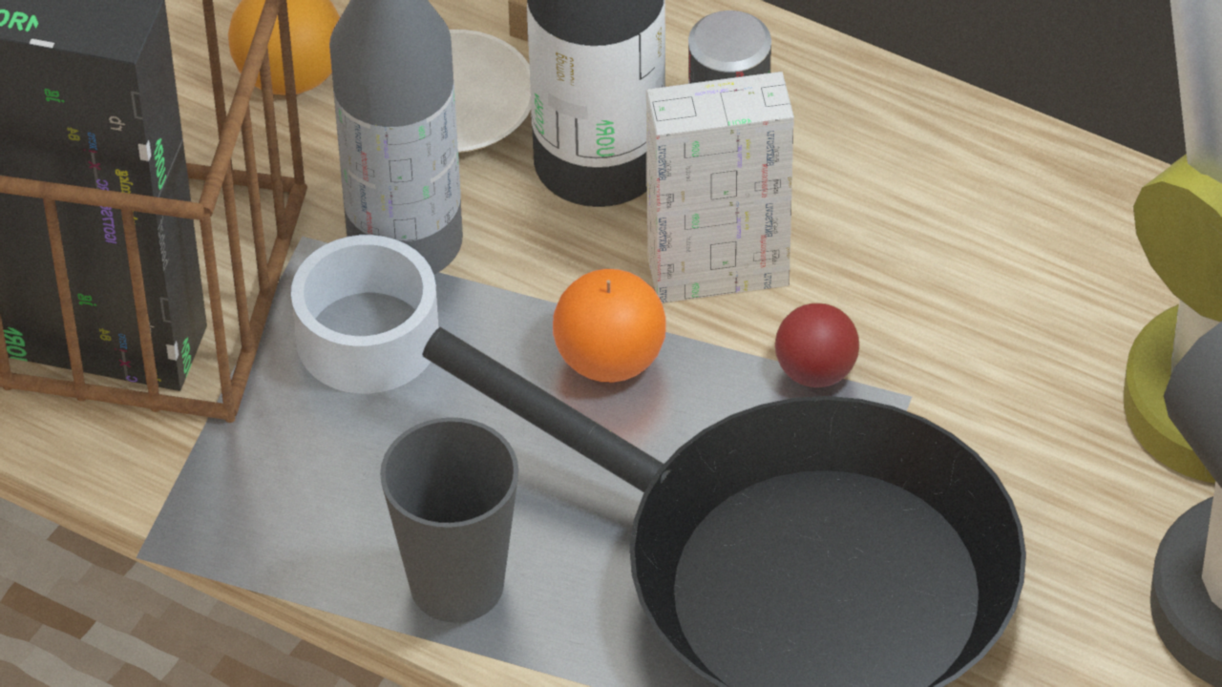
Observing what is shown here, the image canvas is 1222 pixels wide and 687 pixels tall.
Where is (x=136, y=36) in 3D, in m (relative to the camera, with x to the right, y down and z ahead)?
(-0.278, -0.180, 2.678)

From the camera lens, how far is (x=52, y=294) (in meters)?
2.858

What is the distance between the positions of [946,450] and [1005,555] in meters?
0.084

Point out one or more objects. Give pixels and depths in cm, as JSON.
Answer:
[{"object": "pan", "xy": [802, 536], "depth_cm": 281.9}, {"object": "box", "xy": [719, 186], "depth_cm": 286.4}]

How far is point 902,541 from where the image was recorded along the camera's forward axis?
2816 mm

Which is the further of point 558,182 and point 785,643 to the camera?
point 558,182

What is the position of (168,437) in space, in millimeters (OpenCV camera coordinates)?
(-279, 59, 2881)

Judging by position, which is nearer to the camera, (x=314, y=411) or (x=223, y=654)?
(x=314, y=411)

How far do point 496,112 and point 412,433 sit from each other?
375 millimetres

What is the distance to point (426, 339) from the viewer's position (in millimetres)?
2894

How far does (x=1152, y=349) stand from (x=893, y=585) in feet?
0.767

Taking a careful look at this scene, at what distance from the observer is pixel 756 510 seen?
111.52 inches

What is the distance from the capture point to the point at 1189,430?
2651 millimetres

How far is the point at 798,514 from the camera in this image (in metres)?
2.830

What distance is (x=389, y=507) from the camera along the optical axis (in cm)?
271.2

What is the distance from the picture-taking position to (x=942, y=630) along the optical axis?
277.3 cm

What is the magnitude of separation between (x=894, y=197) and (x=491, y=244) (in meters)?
0.267
